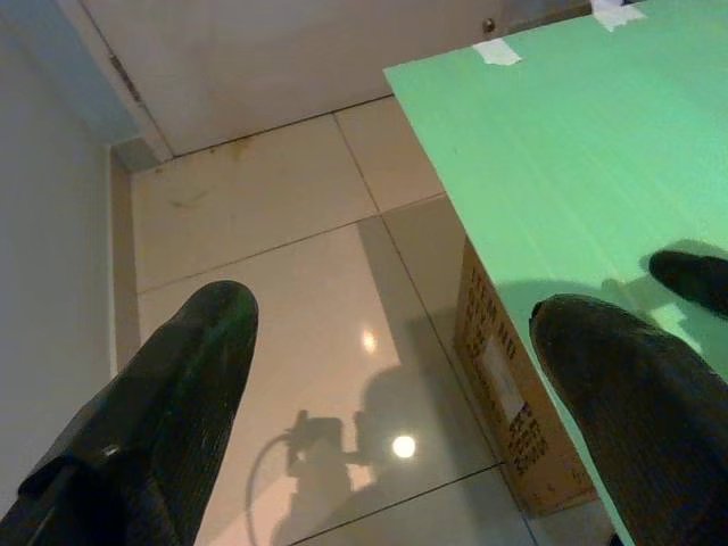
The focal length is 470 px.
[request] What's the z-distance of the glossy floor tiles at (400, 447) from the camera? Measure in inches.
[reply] 31.4 in.
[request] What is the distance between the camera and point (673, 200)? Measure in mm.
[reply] 351 mm.
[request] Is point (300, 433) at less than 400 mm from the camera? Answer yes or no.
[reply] No.
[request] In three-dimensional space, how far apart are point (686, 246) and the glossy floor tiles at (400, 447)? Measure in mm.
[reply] 592 mm.
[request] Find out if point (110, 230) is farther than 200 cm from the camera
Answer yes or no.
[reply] No.
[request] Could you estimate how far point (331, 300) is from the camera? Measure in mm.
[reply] 923 mm.
